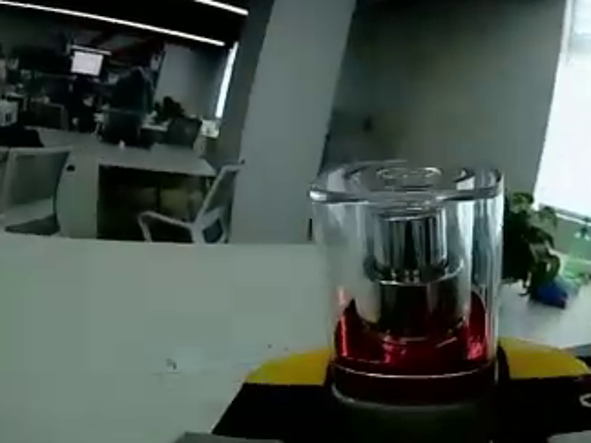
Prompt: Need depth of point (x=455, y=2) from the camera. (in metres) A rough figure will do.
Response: 2.8 metres.

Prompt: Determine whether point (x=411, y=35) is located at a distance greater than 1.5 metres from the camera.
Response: Yes.

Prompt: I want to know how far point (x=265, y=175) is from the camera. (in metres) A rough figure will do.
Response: 3.2 metres.

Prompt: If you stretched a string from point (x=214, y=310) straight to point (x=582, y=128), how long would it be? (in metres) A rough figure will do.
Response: 2.4 metres.

